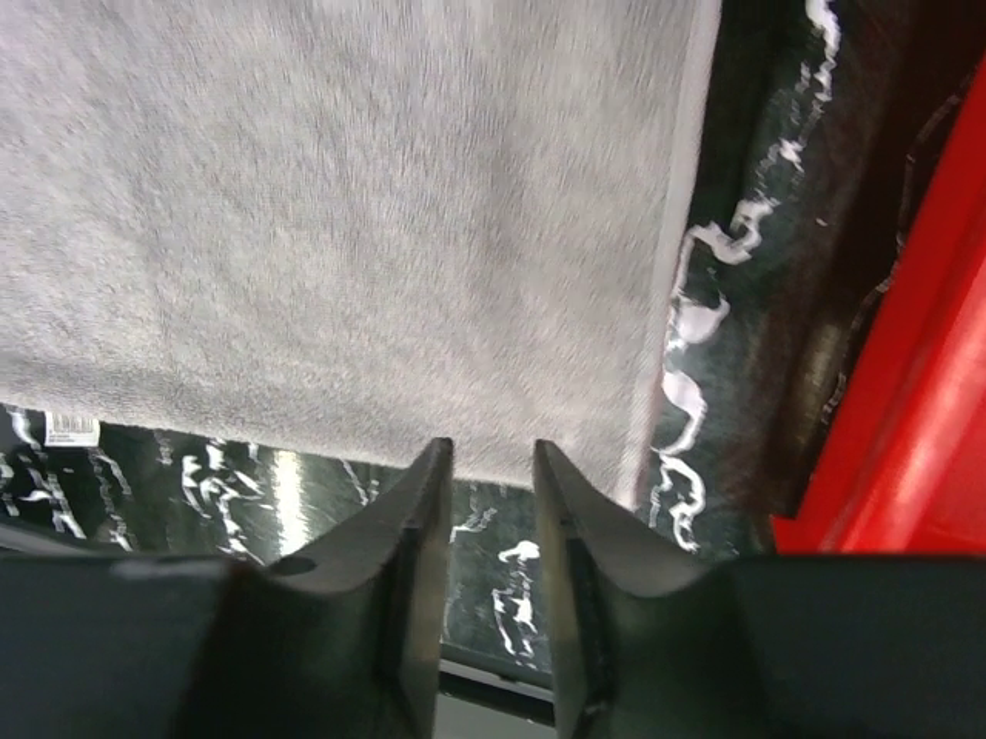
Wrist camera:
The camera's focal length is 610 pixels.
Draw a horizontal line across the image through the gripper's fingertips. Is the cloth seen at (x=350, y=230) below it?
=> No.
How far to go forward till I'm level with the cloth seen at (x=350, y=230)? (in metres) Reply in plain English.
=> Depth-wise, along the approach, the cloth seen at (x=350, y=230) lies in front of the fingers by 0.086 meters.
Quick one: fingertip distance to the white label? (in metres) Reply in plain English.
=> Measured from the fingertips, the white label is 0.286 meters away.
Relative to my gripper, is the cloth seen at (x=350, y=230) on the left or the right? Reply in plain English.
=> To grasp the cloth seen at (x=350, y=230), the jaws have to slide left.
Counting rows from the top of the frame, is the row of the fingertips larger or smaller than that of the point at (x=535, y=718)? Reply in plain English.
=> The row number is smaller for the fingertips.
